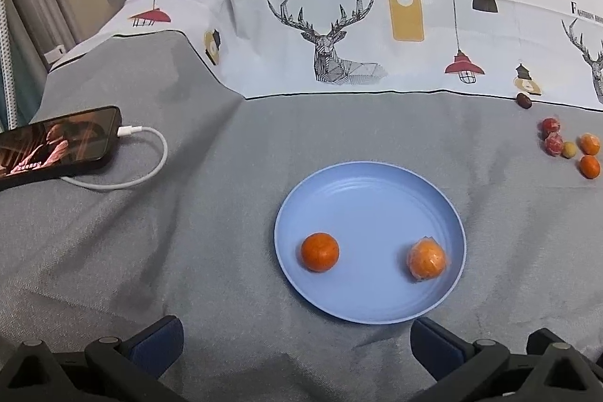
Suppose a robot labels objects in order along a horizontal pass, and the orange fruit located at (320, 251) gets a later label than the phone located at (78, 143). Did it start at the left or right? left
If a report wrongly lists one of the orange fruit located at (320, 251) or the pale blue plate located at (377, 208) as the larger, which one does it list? the orange fruit
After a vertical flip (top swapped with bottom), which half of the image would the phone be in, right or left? left
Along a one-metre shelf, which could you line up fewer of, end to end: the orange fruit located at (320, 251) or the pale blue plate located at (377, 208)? the pale blue plate
